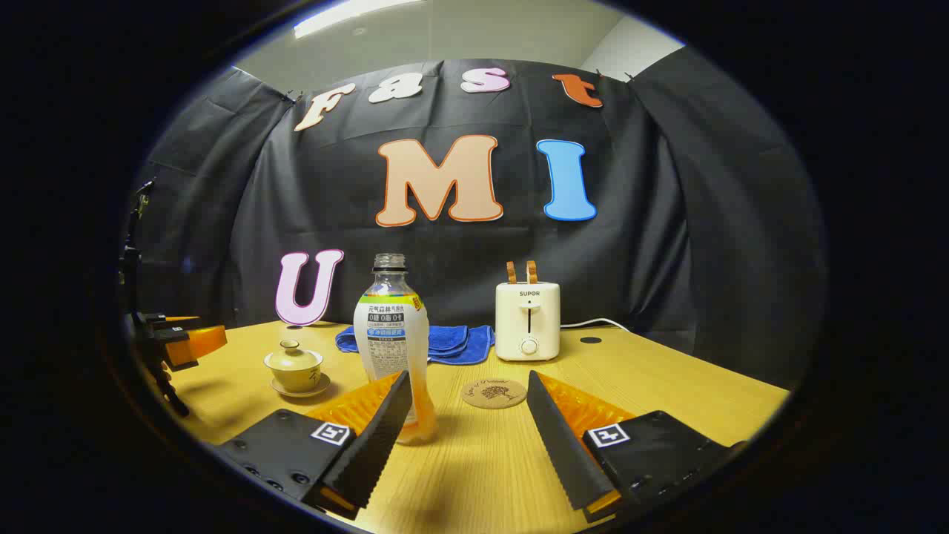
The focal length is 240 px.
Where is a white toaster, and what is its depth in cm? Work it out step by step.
Position in the image: (528, 320)
Endpoints: (495, 321), (560, 321)
Apparent span = 560 - 495 = 65 px
Real span ≈ 12.6 cm
Depth = focal length * real span / apparent span = 240 * 12.6 / 65 = 46.5 cm
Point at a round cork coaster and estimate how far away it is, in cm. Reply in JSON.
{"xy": [494, 393], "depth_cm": 31.2}
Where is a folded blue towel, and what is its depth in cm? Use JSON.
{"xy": [452, 341], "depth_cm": 53.1}
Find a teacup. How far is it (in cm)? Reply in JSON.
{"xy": [294, 365], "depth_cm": 21.8}
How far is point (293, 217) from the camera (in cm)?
70.0
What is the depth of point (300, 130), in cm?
70.0
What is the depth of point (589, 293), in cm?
65.1
